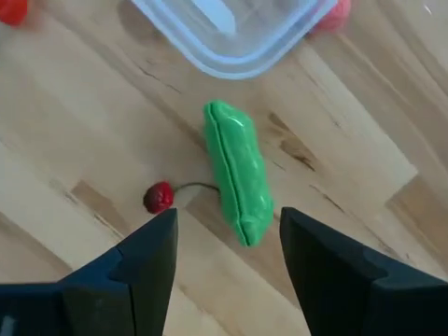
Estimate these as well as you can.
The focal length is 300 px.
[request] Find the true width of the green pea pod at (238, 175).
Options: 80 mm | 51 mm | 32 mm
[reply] 32 mm
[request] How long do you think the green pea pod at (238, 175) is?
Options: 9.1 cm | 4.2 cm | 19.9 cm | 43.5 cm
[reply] 9.1 cm
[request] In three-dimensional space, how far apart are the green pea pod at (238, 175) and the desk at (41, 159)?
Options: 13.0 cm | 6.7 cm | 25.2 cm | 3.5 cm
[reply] 13.0 cm
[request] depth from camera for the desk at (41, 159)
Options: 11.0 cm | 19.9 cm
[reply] 19.9 cm
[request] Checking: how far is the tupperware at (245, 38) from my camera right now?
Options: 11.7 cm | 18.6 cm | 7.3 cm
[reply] 18.6 cm
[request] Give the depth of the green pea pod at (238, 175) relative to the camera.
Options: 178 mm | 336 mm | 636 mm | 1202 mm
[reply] 178 mm
